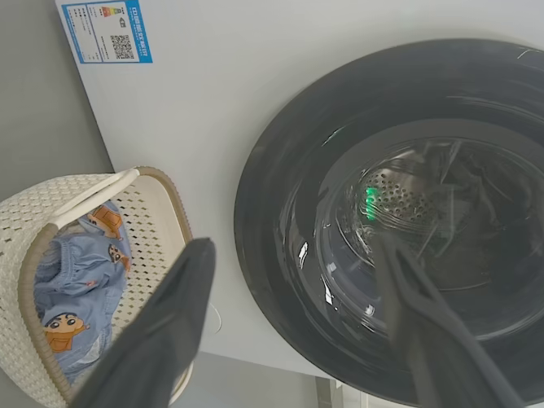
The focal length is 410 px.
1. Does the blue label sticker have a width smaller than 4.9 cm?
no
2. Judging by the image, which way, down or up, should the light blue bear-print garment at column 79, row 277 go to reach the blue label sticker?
up
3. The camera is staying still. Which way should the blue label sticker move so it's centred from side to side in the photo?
right
